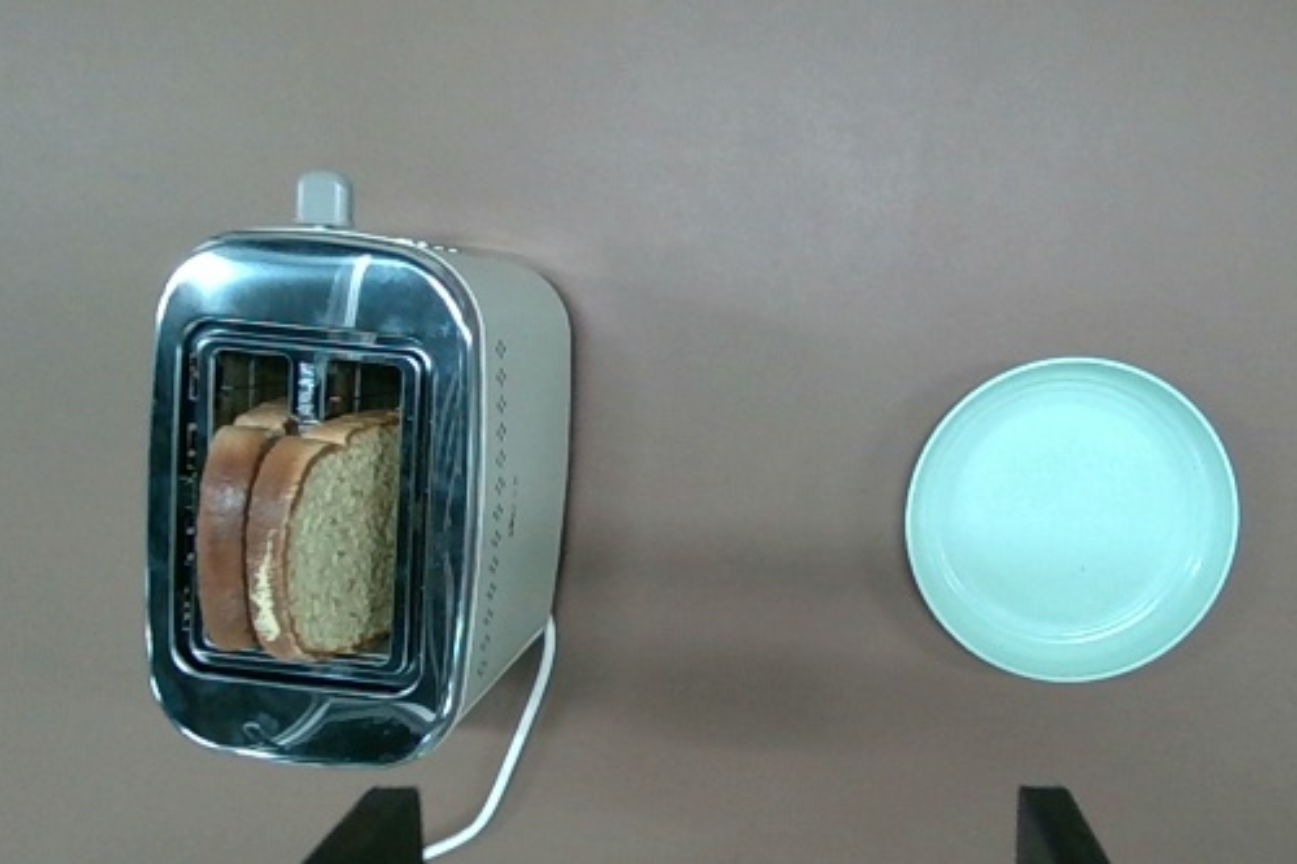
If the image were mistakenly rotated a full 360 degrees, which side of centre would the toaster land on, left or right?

left

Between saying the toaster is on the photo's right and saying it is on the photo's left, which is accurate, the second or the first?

the second

